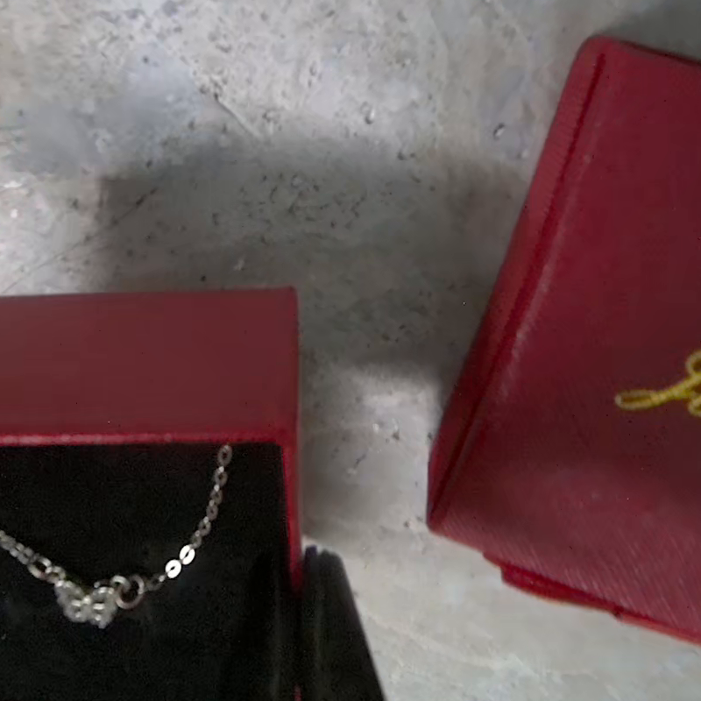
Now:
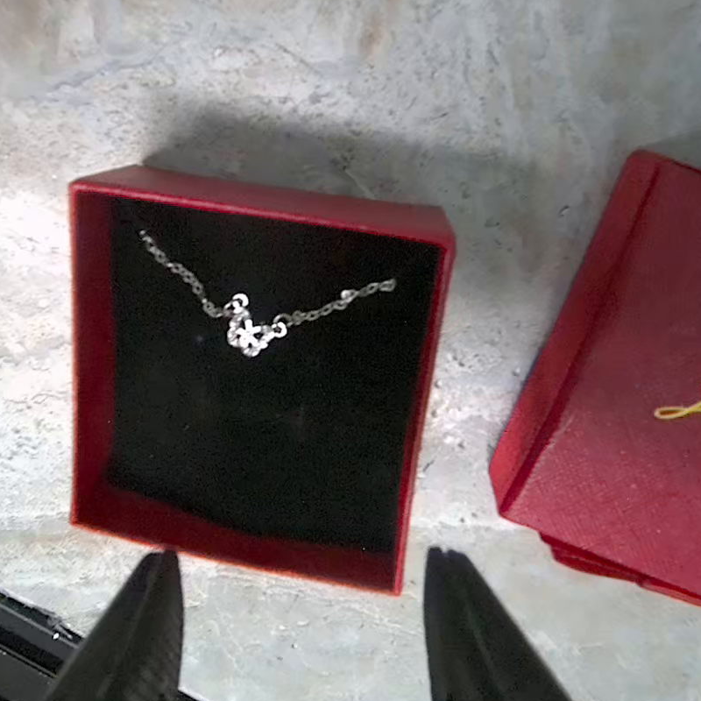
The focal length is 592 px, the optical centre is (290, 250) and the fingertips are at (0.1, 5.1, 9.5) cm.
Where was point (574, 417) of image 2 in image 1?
[503, 419]
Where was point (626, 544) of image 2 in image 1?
[588, 571]
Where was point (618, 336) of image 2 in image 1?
[558, 308]
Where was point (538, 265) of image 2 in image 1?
[471, 207]
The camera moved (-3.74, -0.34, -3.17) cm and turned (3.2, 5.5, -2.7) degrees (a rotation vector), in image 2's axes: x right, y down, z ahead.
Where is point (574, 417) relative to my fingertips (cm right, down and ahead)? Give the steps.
In image 1: (503, 419)
Lens distortion: small
Corrected for the turn = (503, 419) rotated by (-3.2, -5.5, 2.7) degrees = (435, 458)
Shift in x = 435 − 574 = -139 px
Pixels from centre = 435 − 290 = 145 px
Depth = (focal length × move right − pixels from centre × move ahead) / shift = (592 × (-3.74) − 145 × (-3.17)) / (-139) = (-2214.08 − (-459.65)) / (-139) = -1754.43 / (-139) = 12.6 cm
Right of the camera ≈ 6.0 cm
Down from the camera ≈ 3.3 cm
From the fingertips = (right, down, depth) − fingertips = (6.0, 3.3, 12.6) − (0.1, 5.1, 9.5) = (5.9, -1.8, 3.1) cm
Between the fingers? no
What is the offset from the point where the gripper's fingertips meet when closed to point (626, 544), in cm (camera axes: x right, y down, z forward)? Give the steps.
In image 1: (588, 571)
Lens distortion: small
Corrected for the turn = (588, 571) rotated by (-3.2, -5.5, 2.7) degrees = (512, 613)
Shift in x = 512 − 626 = -114 px
Pixels from centre = 512 − 290 = 222 px
Depth = (focal length × move right − pixels from centre × move ahead) / shift = (592 × (-3.74) − 222 × (-3.17)) / (-114) = (-2214.08 − (-703.74)) / (-114) = -1510.34 / (-114) = 13.2 cm
Right of the camera ≈ 7.5 cm
Down from the camera ≈ 6.1 cm
From the fingertips = (right, down, depth) − fingertips = (7.5, 6.1, 13.2) − (0.1, 5.1, 9.5) = (7.4, 1.0, 3.7) cm
Between the fingers? no
